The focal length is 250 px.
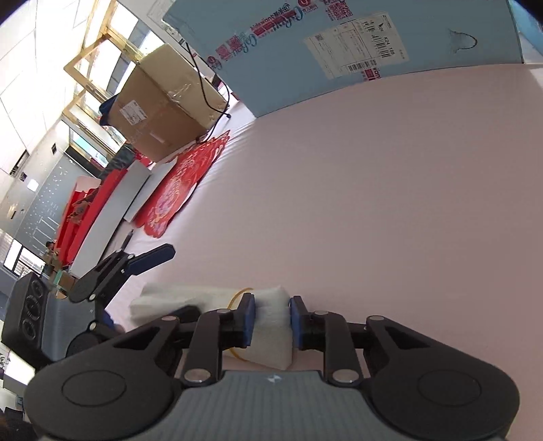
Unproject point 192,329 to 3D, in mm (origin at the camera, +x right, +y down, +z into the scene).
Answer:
(-30, 33, 87)

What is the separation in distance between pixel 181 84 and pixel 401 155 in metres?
0.60

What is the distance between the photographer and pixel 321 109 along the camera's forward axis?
321 mm

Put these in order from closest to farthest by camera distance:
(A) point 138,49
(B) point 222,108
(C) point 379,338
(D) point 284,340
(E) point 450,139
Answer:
(C) point 379,338 < (D) point 284,340 < (E) point 450,139 < (B) point 222,108 < (A) point 138,49

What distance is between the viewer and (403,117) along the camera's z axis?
21.4 cm

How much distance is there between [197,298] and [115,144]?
4.40 metres

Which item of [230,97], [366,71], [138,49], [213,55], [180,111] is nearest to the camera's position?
[366,71]

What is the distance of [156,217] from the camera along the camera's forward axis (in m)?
0.47

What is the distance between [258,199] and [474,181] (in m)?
0.22

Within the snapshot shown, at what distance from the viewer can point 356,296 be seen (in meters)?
0.15

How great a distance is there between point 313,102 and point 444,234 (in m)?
0.30

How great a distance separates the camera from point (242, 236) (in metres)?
0.27

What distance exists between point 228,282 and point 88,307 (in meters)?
0.15

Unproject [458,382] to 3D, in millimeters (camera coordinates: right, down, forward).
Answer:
(48, 37, 44)

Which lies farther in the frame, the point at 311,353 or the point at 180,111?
the point at 180,111

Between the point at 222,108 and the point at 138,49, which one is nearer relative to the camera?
the point at 222,108

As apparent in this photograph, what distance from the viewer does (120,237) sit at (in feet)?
2.04

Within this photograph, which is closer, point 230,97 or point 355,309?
point 355,309

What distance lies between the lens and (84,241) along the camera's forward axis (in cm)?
62.3

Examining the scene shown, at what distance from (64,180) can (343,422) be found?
488.5 cm

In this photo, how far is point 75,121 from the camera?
10.581ft

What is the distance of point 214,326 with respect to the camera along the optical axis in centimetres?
8.3

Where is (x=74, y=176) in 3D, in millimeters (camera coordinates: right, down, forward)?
(-3422, -1092, 3286)
